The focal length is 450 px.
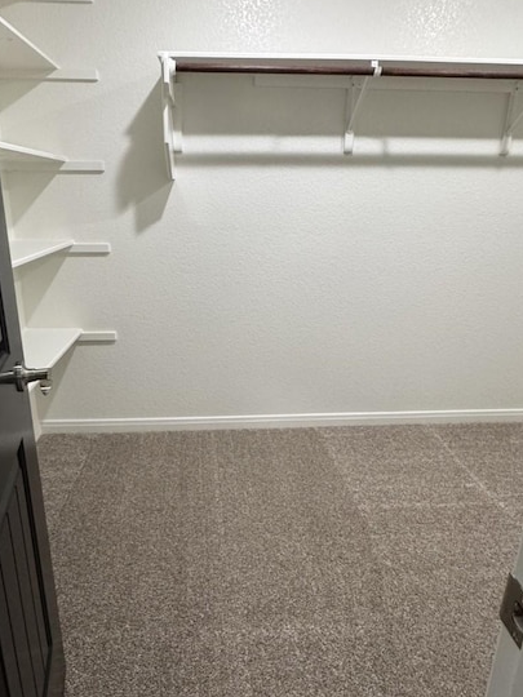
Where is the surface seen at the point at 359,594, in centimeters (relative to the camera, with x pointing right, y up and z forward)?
(34, -85, 167)

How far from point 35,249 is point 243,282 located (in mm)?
1037

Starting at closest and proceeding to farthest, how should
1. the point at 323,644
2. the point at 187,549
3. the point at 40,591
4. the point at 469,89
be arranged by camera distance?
the point at 40,591, the point at 323,644, the point at 187,549, the point at 469,89

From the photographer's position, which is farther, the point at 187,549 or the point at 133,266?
the point at 133,266

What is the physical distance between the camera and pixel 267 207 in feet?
7.52

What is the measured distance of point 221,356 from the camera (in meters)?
2.55

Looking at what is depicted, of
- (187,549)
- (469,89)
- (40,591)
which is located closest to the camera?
(40,591)

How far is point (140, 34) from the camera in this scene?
197 cm

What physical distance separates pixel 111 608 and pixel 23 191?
6.11 ft

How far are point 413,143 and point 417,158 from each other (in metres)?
0.07

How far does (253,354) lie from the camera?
8.42ft

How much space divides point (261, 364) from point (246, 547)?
3.38 ft

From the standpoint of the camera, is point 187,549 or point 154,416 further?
point 154,416

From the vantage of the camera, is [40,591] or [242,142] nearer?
[40,591]

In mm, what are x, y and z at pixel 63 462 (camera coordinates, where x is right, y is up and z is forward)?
(-1015, -573, 2290)

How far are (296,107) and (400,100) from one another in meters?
0.52

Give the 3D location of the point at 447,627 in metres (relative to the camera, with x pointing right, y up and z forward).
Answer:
(0.60, -0.90, 1.57)

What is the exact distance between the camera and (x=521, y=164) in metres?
2.37

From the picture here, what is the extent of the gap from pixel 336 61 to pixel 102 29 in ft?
3.56

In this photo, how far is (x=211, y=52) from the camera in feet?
6.50

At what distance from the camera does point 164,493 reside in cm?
211

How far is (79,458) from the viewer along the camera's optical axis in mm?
2332

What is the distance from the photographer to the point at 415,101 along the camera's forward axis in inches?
86.7
